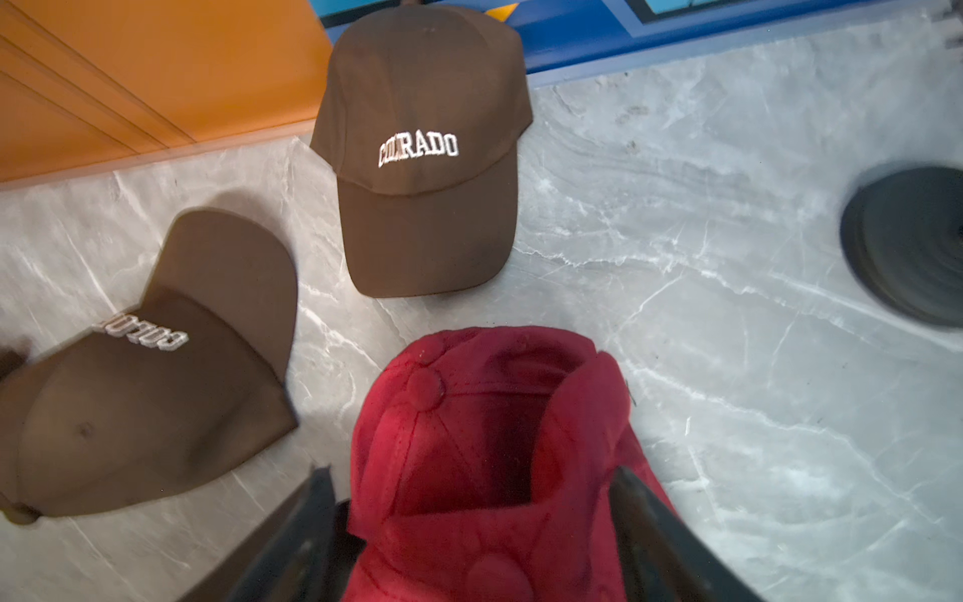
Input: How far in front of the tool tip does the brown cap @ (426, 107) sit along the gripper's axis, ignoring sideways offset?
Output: around 0.209 m
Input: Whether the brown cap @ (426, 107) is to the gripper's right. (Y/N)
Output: N
